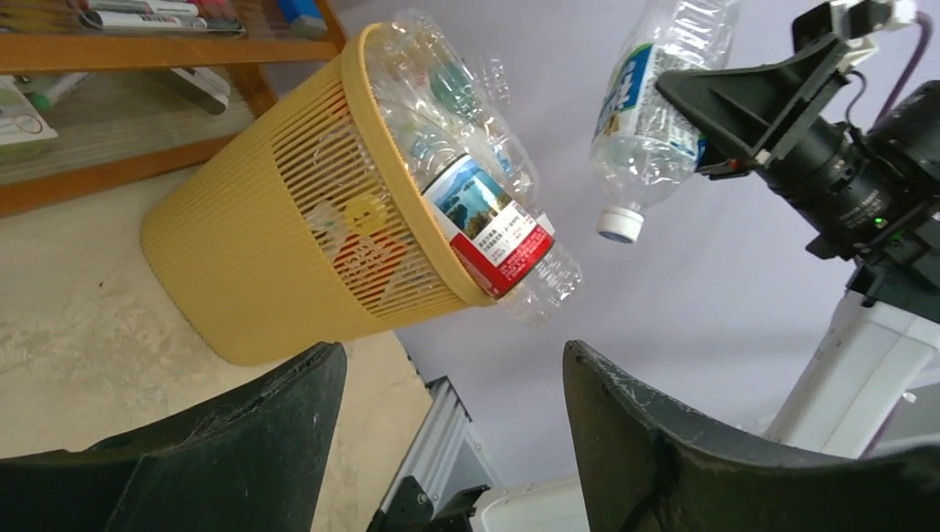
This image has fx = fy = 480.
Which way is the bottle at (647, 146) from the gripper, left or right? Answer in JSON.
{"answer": "right"}

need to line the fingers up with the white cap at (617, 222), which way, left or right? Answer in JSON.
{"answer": "right"}

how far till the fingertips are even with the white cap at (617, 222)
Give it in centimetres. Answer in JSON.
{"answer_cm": 16.6}

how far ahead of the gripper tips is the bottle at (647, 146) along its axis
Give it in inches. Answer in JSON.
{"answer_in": 7.6}

